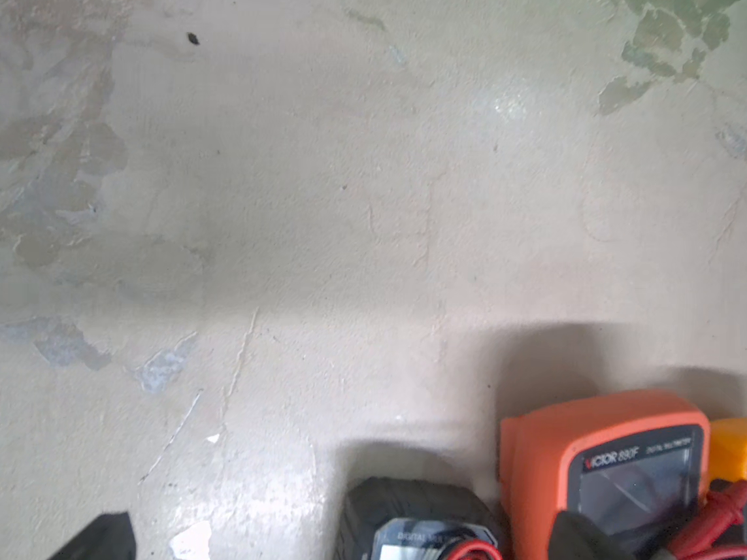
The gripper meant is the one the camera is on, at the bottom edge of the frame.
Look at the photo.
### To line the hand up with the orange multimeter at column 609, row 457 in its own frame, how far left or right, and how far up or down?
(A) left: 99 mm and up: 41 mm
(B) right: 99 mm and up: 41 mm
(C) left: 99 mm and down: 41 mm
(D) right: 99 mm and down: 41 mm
D

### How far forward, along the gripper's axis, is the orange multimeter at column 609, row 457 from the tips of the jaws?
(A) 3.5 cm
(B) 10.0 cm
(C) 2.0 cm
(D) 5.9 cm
D

